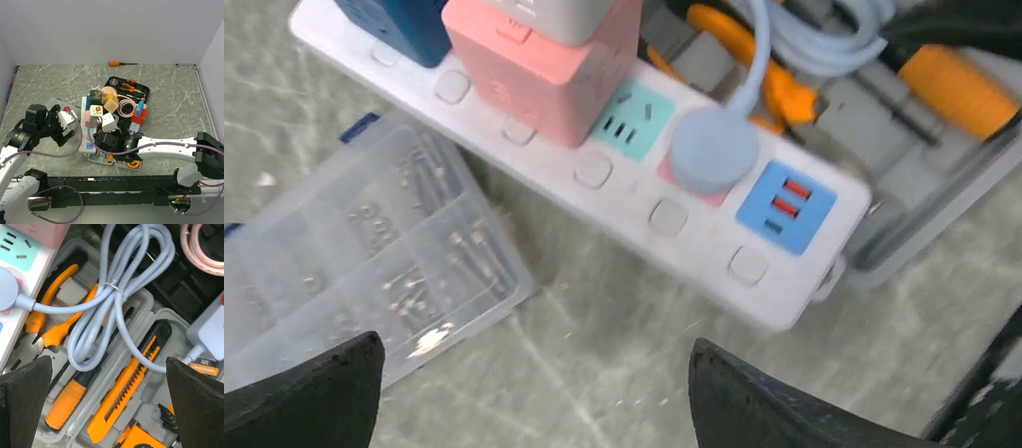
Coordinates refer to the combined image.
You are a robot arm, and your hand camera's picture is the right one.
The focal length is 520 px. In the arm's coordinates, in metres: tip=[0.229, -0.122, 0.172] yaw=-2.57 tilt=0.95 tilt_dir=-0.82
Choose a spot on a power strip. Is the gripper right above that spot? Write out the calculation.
Power strip: at (613, 193)
Spot straight below the gripper: (613, 327)
Gap right in the picture ≈ 0.009 m
Gap up in the picture ≈ 0.066 m
Picture right, in the arm's axes = (cos(yaw), sin(yaw)) = (cos(-2.57), sin(-2.57)) = (-0.841, -0.541)
Picture up, in the arm's axes = (-sin(yaw), cos(yaw)) = (0.541, -0.841)
Move = gap right × picture right + gap up × picture up = 0.009 × (-0.841, -0.541) + 0.066 × (0.541, -0.841) = (0.028, -0.060) m
Target = tip + move = (0.229, -0.122) + (0.028, -0.060) = (0.257, -0.182) m
Distance to move = √(0.028² + (-0.060)²) = 0.066 m
Lined up (within 0.02 m)? 0.066 ≥ 0.02, so no
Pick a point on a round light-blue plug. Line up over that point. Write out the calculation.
Round light-blue plug: at (712, 149)
Spot straight below the gripper: (613, 327)
Gap right in the picture ≈ 0.054 m
Gap up in the picture ≈ 0.080 m
Picture right, in the arm's axes = (cos(yaw), sin(yaw)) = (cos(-2.57), sin(-2.57)) = (-0.841, -0.541)
Picture up, in the arm's axes = (-sin(yaw), cos(yaw)) = (0.541, -0.841)
Move = gap right × picture right + gap up × picture up = 0.054 × (-0.841, -0.541) + 0.080 × (0.541, -0.841) = (-0.002, -0.096) m
Target = tip + move = (0.229, -0.122) + (-0.002, -0.096) = (0.227, -0.218) m
Distance to move = √((-0.002)² + (-0.096)²) = 0.096 m
Lined up before the move (within 0.02 m)? 0.096 ≥ 0.02, so no
